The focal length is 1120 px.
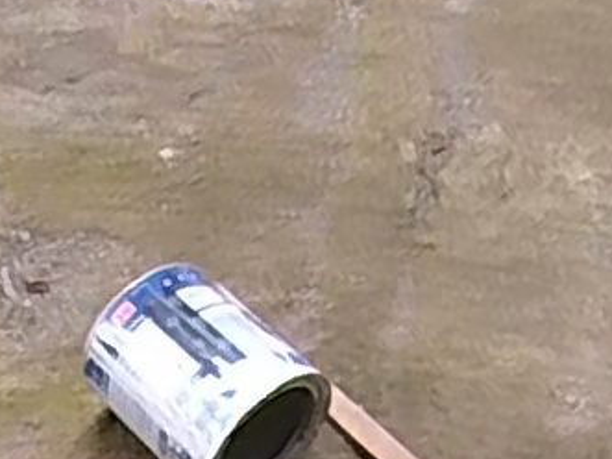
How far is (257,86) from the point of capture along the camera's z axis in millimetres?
1086

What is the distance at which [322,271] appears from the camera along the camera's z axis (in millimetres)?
903

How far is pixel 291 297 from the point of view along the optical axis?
2.885 ft

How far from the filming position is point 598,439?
80.4 cm

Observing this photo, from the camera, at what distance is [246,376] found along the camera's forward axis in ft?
2.227

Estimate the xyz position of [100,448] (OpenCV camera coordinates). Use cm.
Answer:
(-14.2, 15.2, 76.6)

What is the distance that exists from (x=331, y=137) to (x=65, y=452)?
0.401m

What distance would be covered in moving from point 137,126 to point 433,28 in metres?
0.338

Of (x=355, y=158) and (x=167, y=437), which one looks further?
(x=355, y=158)

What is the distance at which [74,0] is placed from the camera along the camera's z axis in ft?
3.805

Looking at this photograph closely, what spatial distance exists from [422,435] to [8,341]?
311 mm

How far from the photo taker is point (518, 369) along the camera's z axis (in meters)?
0.848

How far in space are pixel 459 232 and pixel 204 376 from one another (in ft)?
1.120

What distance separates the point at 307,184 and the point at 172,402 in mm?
339

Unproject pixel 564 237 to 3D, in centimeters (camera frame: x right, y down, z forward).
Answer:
(21.4, 0.7, 95.7)

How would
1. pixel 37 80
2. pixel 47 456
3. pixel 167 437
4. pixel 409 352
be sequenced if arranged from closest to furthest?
1. pixel 167 437
2. pixel 47 456
3. pixel 409 352
4. pixel 37 80

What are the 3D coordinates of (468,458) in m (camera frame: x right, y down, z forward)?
(0.112, 0.159, 0.787)

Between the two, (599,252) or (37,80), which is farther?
(37,80)

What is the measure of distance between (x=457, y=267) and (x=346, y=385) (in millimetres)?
159

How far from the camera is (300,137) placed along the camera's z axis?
1027 millimetres

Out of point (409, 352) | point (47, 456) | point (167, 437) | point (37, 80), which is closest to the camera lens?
point (167, 437)

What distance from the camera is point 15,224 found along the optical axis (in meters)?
0.917

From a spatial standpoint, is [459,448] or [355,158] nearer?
[459,448]
